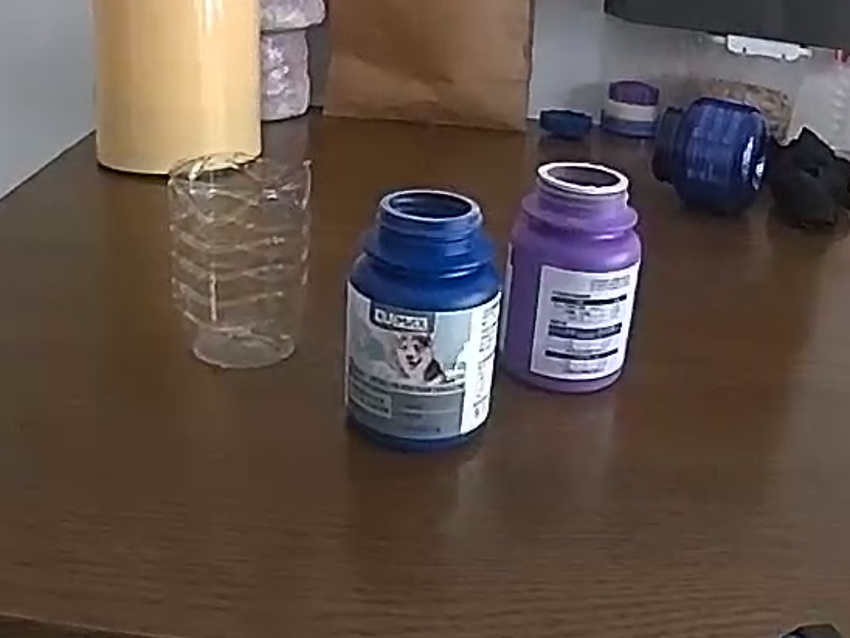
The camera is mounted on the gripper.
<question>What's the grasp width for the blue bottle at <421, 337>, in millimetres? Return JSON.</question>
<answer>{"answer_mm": 62}</answer>
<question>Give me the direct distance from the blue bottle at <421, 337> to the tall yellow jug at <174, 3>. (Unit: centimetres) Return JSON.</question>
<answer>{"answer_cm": 43.3}</answer>
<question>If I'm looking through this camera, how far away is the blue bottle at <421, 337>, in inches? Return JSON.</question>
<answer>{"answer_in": 14.6}</answer>
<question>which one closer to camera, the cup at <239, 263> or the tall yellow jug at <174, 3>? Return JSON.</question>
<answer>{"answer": "cup"}</answer>
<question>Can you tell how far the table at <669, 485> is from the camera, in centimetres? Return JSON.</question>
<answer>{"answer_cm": 37.9}</answer>
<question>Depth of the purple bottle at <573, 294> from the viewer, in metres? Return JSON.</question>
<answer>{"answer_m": 0.420}</answer>
